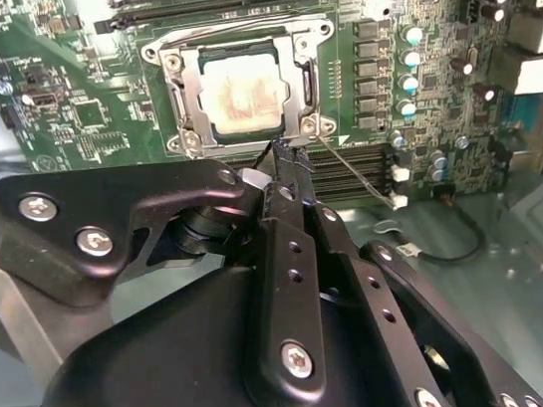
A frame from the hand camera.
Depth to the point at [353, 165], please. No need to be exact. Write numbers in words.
Twenty-five centimetres.
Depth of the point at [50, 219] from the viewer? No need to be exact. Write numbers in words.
Seven centimetres.
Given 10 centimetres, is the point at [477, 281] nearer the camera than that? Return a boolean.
False
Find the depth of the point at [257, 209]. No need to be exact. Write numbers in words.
Twelve centimetres.
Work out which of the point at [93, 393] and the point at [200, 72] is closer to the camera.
The point at [93, 393].
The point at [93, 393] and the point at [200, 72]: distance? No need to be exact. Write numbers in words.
Eighteen centimetres.
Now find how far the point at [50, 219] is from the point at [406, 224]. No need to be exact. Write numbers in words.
Twenty-three centimetres.
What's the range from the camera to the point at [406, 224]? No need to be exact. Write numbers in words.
Twenty-six centimetres.
